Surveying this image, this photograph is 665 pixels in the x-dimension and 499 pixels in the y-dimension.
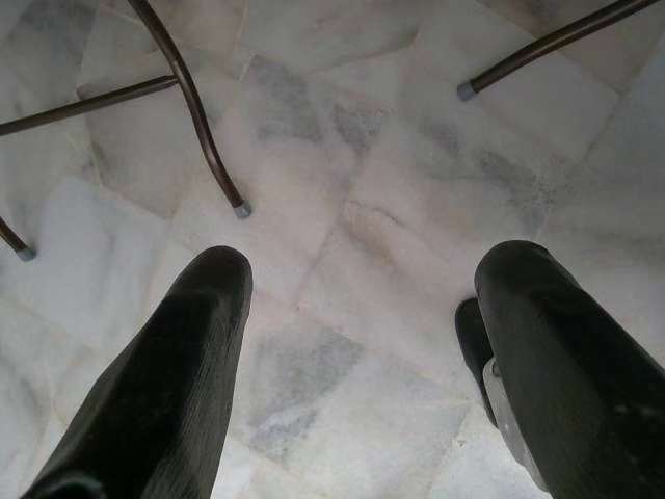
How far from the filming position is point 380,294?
2.046 feet

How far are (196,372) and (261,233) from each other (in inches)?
24.12

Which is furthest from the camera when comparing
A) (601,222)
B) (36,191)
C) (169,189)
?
(36,191)

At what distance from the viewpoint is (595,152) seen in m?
0.573

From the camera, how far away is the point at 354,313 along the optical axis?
2.070 ft

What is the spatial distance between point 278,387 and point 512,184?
1.500 ft

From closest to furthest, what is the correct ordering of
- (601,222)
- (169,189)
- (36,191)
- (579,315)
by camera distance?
1. (579,315)
2. (601,222)
3. (169,189)
4. (36,191)

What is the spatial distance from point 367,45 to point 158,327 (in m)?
0.667

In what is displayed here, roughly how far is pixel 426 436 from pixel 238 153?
516mm

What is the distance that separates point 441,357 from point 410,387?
6.2 centimetres

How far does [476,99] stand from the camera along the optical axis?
60.7 cm

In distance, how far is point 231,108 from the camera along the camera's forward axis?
0.691 m

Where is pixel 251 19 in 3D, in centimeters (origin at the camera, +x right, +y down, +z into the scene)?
(-13.6, -37.8, 69.2)

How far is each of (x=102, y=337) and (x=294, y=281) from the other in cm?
36.6

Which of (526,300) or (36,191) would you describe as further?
(36,191)

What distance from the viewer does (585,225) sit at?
572 mm

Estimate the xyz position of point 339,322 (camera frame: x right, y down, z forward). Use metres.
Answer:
(0.007, 0.110, 0.636)

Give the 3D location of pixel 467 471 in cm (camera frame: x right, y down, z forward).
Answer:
(18.5, 31.1, 58.9)

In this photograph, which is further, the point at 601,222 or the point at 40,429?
the point at 40,429

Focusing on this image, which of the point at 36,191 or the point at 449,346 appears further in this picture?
the point at 36,191

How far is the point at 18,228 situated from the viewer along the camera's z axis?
787 millimetres

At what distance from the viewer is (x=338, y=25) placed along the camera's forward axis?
25.91 inches

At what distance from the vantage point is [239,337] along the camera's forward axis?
0.093m
